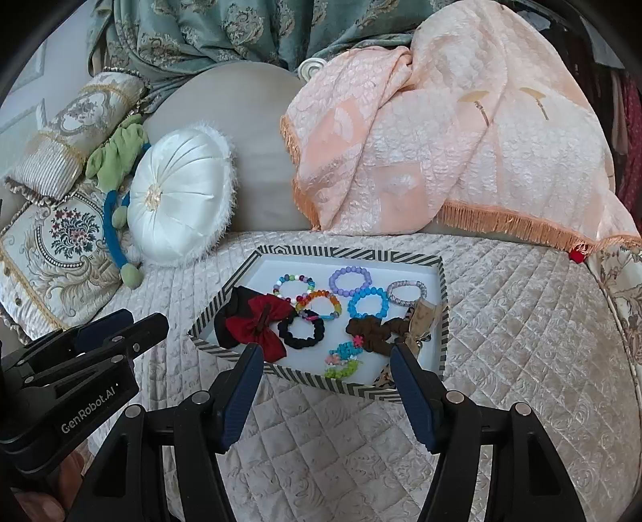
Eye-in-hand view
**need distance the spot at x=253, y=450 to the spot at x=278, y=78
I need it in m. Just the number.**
0.729

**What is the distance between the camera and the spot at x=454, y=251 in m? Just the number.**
0.414

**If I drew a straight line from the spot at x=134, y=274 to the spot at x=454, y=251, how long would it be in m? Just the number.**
0.746

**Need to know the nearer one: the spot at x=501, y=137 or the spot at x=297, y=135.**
spot at x=501, y=137

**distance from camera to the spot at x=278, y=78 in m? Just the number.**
0.450

